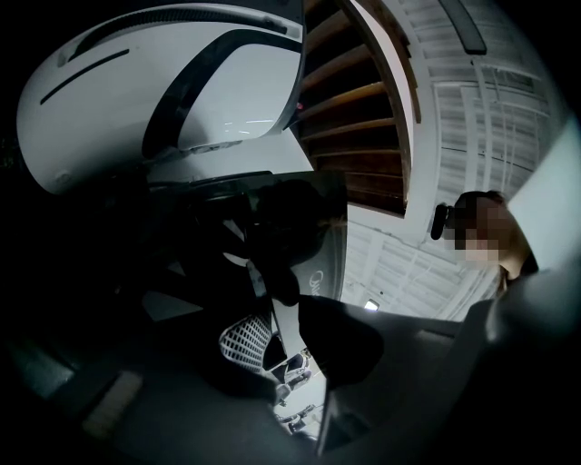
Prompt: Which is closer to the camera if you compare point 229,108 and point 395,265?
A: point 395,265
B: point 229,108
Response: B

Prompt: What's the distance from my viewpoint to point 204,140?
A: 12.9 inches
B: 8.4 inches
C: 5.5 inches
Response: A

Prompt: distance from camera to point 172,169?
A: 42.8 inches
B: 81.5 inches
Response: A

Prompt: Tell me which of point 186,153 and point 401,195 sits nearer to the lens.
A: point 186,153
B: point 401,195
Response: A

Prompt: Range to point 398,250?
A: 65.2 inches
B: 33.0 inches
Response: A

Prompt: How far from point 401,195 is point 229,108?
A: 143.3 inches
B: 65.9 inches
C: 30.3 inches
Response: B

